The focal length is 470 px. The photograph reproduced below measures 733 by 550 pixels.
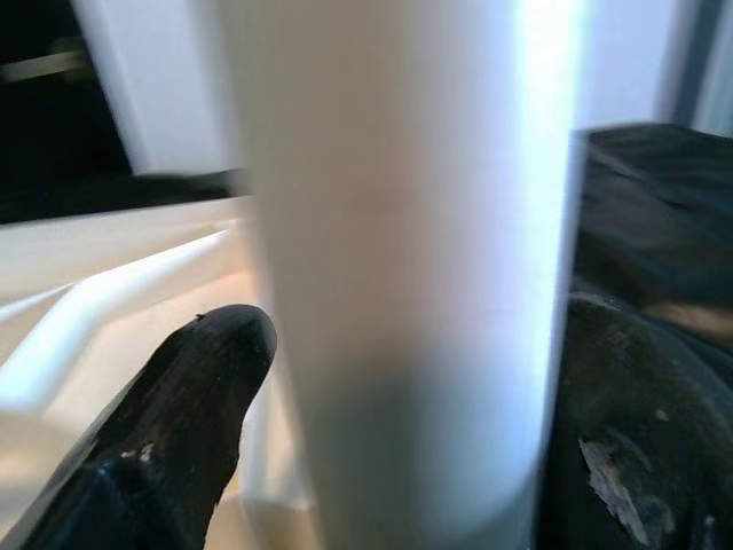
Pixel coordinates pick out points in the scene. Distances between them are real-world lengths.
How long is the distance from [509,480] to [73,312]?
268 mm

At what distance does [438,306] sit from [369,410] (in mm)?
17

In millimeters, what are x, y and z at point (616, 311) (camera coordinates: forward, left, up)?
(67, -36, -6)

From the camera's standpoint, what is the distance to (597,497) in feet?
0.197

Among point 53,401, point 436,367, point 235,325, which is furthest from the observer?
point 53,401

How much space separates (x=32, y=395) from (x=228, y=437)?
18.2 cm

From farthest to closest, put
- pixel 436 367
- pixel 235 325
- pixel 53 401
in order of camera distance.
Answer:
pixel 53 401 > pixel 235 325 > pixel 436 367

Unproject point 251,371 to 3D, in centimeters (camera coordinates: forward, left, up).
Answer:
(8.1, 2.0, -1.8)

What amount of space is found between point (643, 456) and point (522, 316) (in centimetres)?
2.4

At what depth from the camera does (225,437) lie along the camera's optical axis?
0.233 feet

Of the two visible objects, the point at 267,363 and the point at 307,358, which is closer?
the point at 307,358

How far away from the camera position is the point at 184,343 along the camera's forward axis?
0.240ft

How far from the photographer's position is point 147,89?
1.923 feet

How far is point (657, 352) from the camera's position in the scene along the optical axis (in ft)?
0.196

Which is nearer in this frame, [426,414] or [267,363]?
[426,414]

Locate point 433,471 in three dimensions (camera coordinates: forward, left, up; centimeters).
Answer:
(6.1, -0.9, -2.7)

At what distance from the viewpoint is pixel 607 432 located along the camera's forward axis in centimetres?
6.2

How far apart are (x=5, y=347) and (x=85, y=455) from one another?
0.227 meters

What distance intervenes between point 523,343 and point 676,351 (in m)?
0.022

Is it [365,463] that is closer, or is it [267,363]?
[365,463]

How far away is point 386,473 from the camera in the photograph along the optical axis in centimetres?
6.3

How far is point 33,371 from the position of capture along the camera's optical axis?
215mm

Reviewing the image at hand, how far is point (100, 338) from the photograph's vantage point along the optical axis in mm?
238
